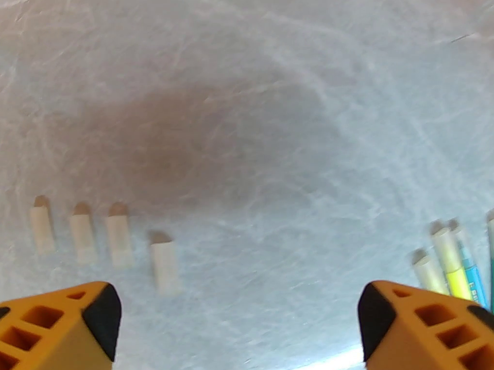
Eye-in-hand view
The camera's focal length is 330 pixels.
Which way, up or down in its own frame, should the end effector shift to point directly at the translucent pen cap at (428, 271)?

You'd move down.

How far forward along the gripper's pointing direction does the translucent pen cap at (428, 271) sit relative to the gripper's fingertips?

Still 2.3 in.

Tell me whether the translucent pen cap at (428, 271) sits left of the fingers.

no

